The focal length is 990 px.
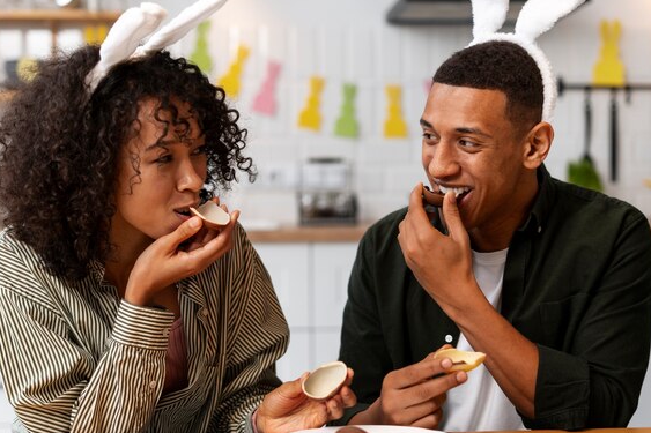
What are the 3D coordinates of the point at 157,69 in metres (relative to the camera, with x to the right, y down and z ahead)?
(-0.30, -0.26, 1.75)

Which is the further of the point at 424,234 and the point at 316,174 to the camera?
the point at 316,174

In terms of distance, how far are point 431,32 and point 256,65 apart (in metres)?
0.81

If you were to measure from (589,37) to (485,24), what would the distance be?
271 cm

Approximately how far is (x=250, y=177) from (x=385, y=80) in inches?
95.6

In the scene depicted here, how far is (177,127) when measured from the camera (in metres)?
1.70

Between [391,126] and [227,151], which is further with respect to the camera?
[391,126]

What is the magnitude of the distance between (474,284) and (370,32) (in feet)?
9.54

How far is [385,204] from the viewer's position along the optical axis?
455 cm

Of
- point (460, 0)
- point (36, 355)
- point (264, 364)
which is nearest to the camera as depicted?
point (36, 355)

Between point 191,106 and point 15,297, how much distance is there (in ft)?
1.45

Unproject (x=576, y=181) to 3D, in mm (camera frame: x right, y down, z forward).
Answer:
(1136, -157, 4491)

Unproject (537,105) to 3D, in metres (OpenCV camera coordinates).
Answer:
(0.41, -0.22, 1.93)

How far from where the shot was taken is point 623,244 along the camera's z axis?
75.0 inches

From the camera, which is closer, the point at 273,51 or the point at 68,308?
the point at 68,308

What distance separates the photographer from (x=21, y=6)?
172 inches

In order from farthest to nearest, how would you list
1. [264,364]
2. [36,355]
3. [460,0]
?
[460,0]
[264,364]
[36,355]

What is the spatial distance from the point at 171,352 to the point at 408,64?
2912mm

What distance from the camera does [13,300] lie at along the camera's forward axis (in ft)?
5.41

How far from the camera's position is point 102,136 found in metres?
1.69

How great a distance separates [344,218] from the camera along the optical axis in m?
4.25

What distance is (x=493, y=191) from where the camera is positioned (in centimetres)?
189

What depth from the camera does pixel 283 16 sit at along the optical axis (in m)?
4.48
